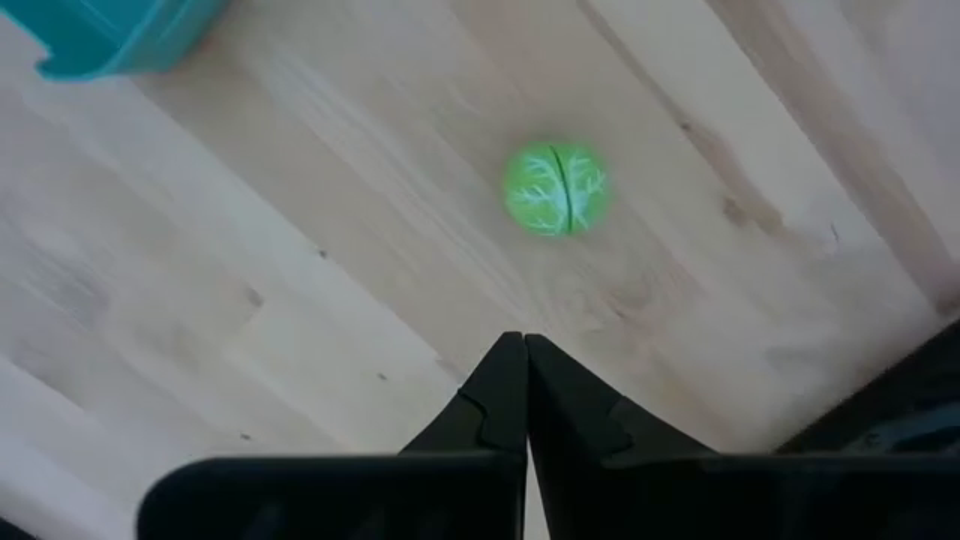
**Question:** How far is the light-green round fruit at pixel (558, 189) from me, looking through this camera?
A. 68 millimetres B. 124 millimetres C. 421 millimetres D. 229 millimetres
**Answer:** D.

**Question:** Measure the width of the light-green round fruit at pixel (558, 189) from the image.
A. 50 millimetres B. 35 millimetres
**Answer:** A.

